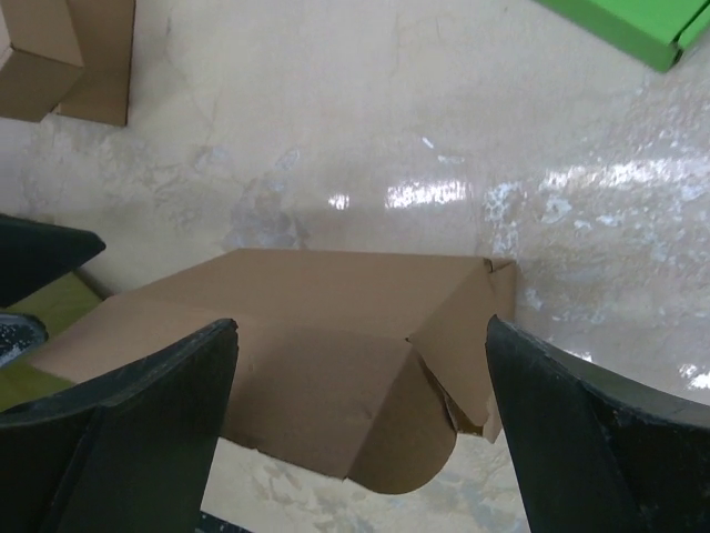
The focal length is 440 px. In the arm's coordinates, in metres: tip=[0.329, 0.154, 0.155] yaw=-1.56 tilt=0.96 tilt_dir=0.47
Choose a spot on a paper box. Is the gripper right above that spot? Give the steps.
Paper box: pixel (40, 56)
Where the gripper would land: (377, 321)
Offset right in the image ~ -0.307 m
Offset up in the image ~ 0.172 m
Image right, in the arm's axes = (cos(yaw), sin(yaw)) = (cos(-1.56), sin(-1.56)) = (0.011, -1.000)
Image up, in the arm's axes = (-sin(yaw), cos(yaw)) = (1.000, 0.011)
Move = offset right * image right + offset up * image up = -0.307 * (0.011, -1.000) + 0.172 * (1.000, 0.011) = (0.169, 0.309) m
Goal = tip + move = (0.329, 0.154) + (0.169, 0.309) = (0.498, 0.463) m
Length of the move = sqrt(0.169**2 + 0.309**2) = 0.352 m
Lined up (within 0.02 m)? 0.352 >= 0.02, so no
